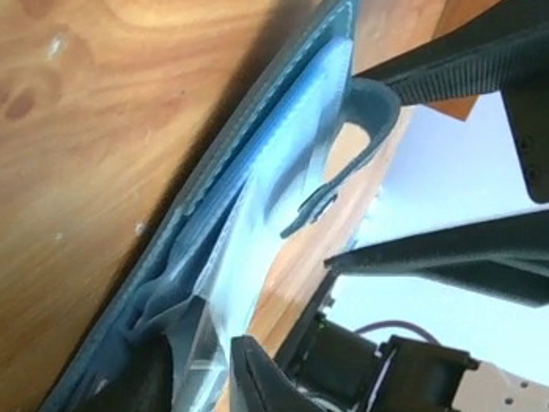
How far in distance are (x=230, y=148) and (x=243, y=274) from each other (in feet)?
0.123

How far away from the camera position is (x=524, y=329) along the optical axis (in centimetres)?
86.0

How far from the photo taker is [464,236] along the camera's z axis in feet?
0.567

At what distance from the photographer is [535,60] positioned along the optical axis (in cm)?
20.1

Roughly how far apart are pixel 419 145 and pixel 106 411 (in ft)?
2.515

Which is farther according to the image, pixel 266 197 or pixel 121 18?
pixel 266 197

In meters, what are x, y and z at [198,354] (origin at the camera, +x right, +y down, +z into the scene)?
(-0.016, 0.031, 0.138)

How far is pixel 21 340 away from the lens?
9.0cm

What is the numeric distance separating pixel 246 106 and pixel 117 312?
0.044m

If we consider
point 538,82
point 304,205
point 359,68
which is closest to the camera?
point 304,205

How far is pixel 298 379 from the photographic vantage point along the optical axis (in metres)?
0.565

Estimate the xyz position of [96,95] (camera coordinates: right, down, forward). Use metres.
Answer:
(-0.022, -0.013, 0.081)

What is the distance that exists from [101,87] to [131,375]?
2.11 inches

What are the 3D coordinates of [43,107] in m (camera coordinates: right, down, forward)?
(-0.025, -0.011, 0.071)

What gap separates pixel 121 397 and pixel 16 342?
0.021 meters

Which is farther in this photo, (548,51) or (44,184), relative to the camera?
(548,51)

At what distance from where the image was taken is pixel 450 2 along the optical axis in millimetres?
501

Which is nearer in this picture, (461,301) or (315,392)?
(315,392)

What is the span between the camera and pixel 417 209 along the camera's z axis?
2.830 feet

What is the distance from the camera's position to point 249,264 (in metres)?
0.154

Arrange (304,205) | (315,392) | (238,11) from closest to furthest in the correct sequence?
(238,11) < (304,205) < (315,392)

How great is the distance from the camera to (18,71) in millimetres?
65

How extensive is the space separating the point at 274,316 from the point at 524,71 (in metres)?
0.213
